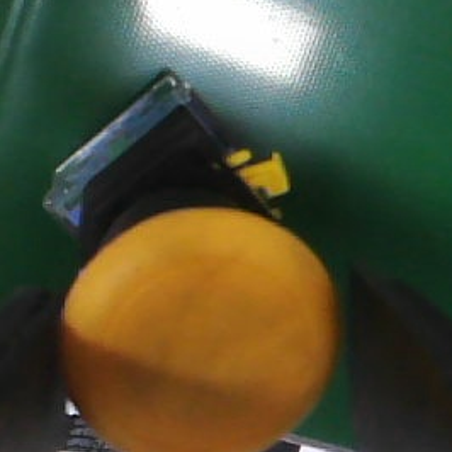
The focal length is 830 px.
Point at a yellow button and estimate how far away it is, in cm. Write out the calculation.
Location: (201, 320)
Edge pixels: (63, 336), (339, 336)
Apparent size = 339 - 63 = 276 px
True size ~ 3.8 cm
Distance = focal length * true size / apparent size = 830 * 3.8 / 276 = 11.4 cm
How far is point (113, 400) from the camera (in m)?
0.111
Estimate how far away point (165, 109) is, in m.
0.168
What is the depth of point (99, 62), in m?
0.177
